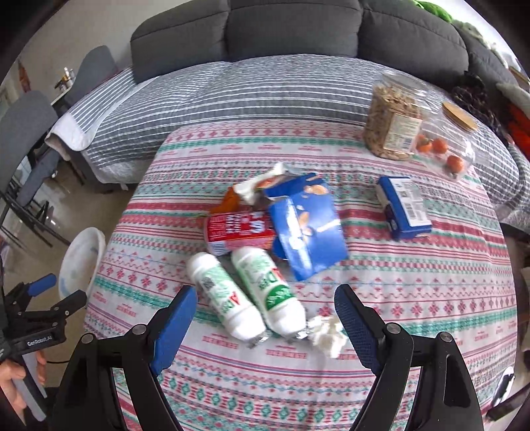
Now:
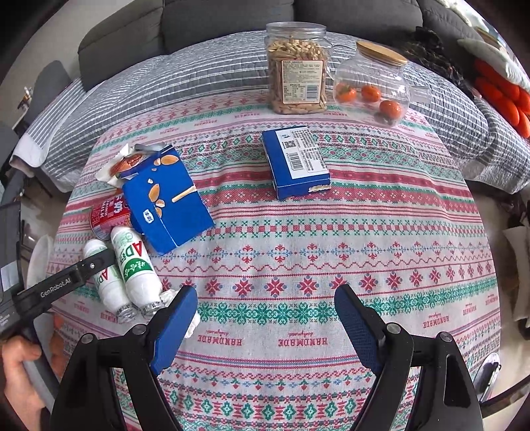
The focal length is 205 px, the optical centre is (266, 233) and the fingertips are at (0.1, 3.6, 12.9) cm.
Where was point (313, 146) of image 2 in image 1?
[419, 199]
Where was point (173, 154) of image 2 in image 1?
[322, 185]
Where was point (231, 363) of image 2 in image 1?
[364, 373]
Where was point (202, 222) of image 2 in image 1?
[340, 254]
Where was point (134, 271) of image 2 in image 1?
[283, 298]
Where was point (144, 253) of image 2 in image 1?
[283, 279]
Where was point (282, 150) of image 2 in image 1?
[399, 199]
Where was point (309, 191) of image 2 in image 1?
[416, 236]
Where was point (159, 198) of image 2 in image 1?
[307, 226]
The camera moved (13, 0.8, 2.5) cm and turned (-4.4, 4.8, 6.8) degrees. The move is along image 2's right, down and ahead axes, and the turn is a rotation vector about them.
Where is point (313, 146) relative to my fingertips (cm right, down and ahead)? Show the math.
Match in image 1: (419, 199)
Lens distortion: too large to triangulate
Depth by eye ≈ 20.5 cm
Right of the camera ≈ 5.2 cm
Down from the camera ≈ -9.5 cm
Offset = (right, down, depth) − fingertips = (5.2, -9.5, 20.5) − (0.1, 3.6, 12.9) = (5.1, -13.1, 7.6) cm
Would the fingertips close on that exact spot? no
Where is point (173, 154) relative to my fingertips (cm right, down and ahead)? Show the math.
Match in image 1: (322, 185)
Lens distortion: too large to triangulate
Depth by eye ≈ 18.3 cm
Right of the camera ≈ -9.5 cm
Down from the camera ≈ -8.0 cm
Offset = (right, down, depth) − fingertips = (-9.5, -8.0, 18.3) − (0.1, 3.6, 12.9) = (-9.6, -11.6, 5.4) cm
Would the fingertips close on that exact spot? no
